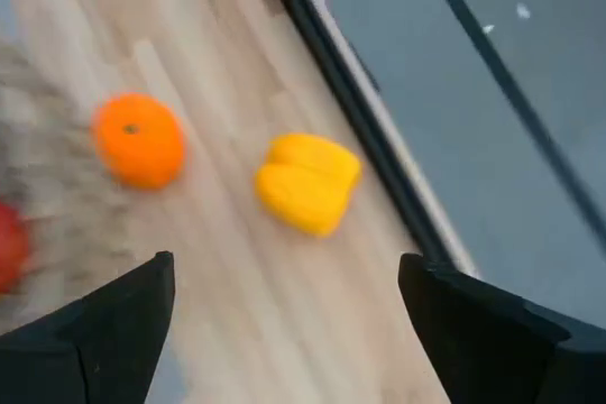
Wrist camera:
**Is the yellow pepper misaligned with the gripper's forward direction by a distance of more than 0.6 inches? (yes/no)**
yes

**The yellow pepper is where the orange located at (135, 127) has to end up. Which way does it move, left or right?**
right

